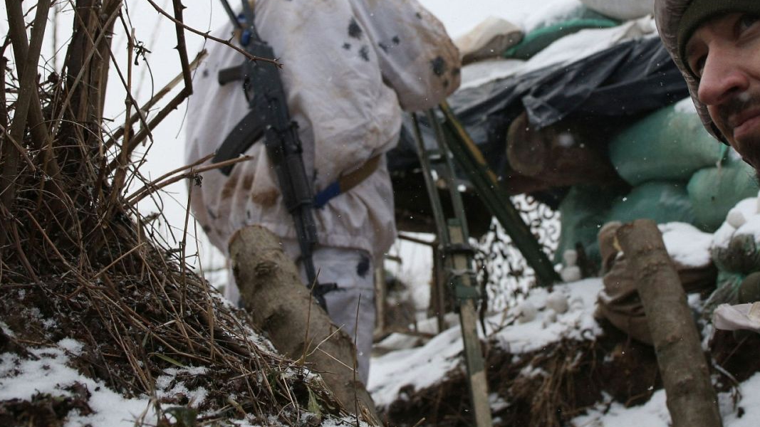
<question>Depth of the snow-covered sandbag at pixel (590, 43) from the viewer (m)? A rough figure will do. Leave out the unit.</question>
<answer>4.5</answer>
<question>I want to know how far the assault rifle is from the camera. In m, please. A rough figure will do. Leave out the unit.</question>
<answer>3.1</answer>
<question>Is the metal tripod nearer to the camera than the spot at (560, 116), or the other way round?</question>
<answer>metal tripod</answer>
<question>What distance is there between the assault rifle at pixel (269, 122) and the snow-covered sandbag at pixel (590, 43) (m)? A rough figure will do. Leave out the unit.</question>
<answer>1.7</answer>
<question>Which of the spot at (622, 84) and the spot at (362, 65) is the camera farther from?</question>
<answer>spot at (622, 84)</answer>
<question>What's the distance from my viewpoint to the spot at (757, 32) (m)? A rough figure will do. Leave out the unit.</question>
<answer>1.9</answer>
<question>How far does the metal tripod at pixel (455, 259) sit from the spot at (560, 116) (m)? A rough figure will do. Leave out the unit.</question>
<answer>0.7</answer>
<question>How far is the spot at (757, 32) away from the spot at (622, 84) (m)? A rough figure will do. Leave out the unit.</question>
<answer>1.9</answer>
